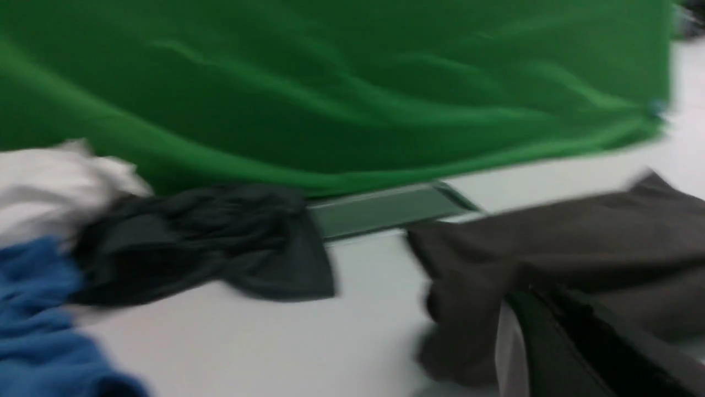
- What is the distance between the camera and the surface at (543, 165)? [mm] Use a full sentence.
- From the lens, the surface at (543, 165) is about 721 mm away.
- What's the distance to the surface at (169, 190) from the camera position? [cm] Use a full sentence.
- From the lens, the surface at (169, 190) is about 61.3 cm away.
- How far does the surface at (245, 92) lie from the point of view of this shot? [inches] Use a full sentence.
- The surface at (245, 92) has a depth from the camera of 23.5 in.
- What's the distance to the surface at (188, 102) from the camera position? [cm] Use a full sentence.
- The surface at (188, 102) has a depth from the camera of 58.5 cm.
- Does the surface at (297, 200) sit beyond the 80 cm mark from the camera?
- No
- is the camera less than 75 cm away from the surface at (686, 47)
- No
